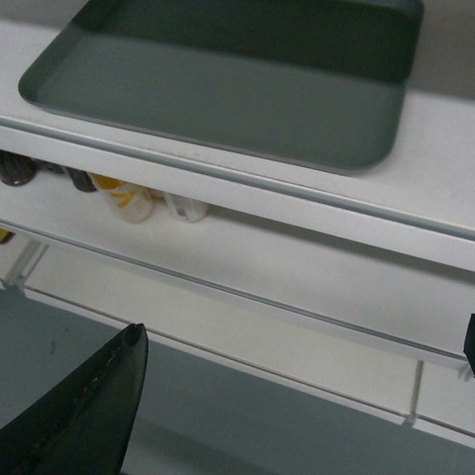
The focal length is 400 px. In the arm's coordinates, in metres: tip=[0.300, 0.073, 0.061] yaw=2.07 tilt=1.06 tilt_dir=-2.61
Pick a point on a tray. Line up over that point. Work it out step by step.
Tray: at (233, 74)
Going straight down, the gripper lands at: (295, 415)
Error right in the image ≈ -0.054 m
Error up in the image ≈ 0.300 m
Image right, in the arm's axes = (cos(yaw), sin(yaw)) = (cos(2.07), sin(2.07)) = (-0.479, 0.878)
Image up, in the arm's axes = (-sin(yaw), cos(yaw)) = (-0.878, -0.479)
Move = error right · image right + error up · image up = -0.054 · (-0.479, 0.878) + 0.300 · (-0.878, -0.479) = (-0.238, -0.191) m
Target = tip + move = (0.300, 0.073) + (-0.238, -0.191) = (0.062, -0.118) m
Distance to move = √((-0.238)² + (-0.191)²) = 0.305 m
Lined up before the move (within 0.02 m)? 0.305 ≥ 0.02, so no
